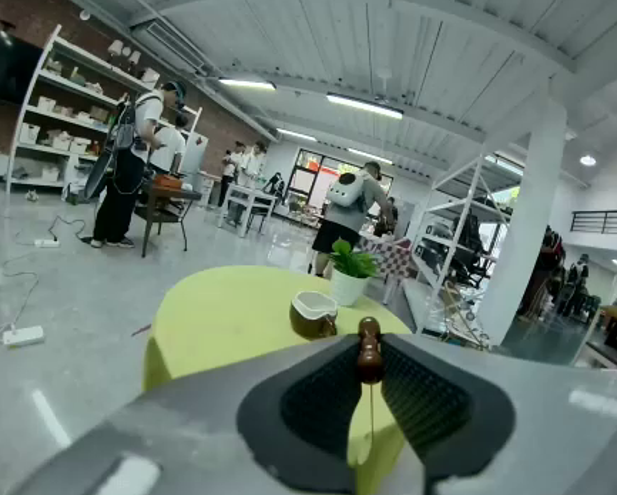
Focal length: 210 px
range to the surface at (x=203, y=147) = 410.0 cm
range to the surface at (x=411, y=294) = 246.5 cm
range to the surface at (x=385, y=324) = 54.6 cm
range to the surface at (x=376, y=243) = 205.4 cm
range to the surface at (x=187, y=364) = 31.5 cm
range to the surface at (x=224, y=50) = 262.5 cm
